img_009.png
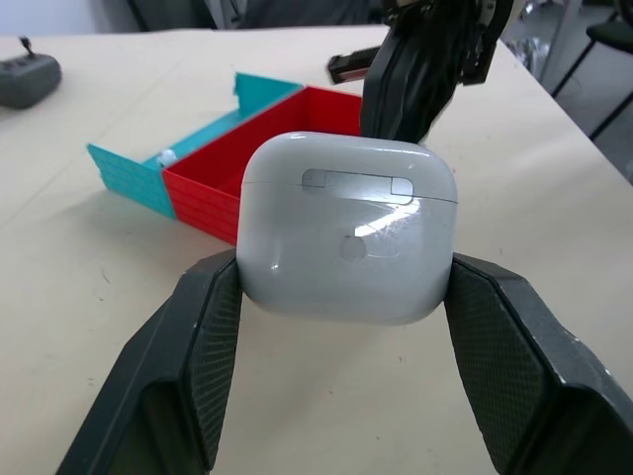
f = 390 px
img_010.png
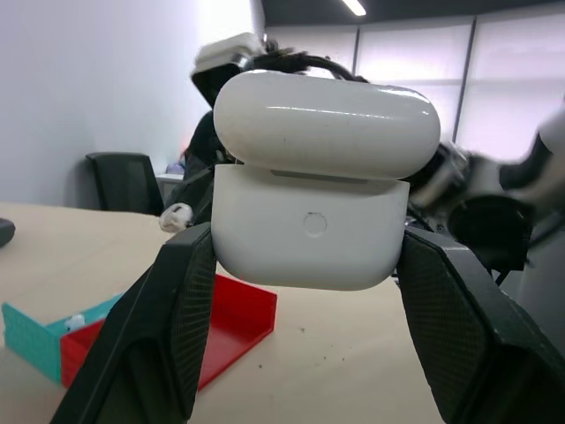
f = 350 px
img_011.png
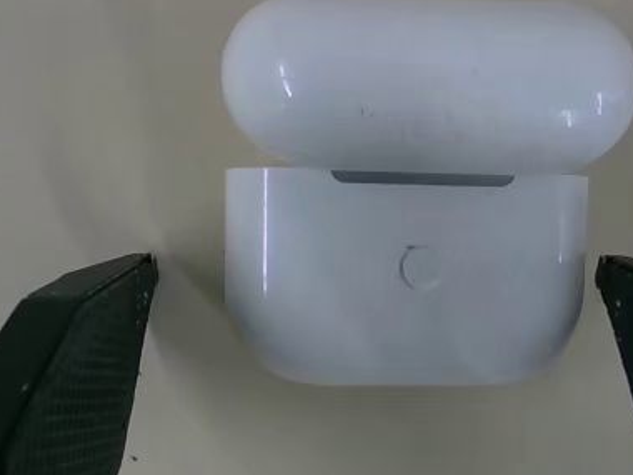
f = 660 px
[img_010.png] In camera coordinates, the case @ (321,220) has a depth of 8.7 centimetres.
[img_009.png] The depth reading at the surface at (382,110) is 14.4 centimetres.
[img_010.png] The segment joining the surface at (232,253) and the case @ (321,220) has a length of 2.4 centimetres.
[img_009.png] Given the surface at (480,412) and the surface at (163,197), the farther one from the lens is the surface at (163,197).
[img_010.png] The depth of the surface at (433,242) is 8.1 centimetres.
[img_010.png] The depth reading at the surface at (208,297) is 8.6 centimetres.
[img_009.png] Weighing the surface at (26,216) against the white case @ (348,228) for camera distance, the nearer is the white case @ (348,228).
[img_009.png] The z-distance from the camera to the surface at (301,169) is 9.2 centimetres.
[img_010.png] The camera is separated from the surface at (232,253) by 8.8 centimetres.
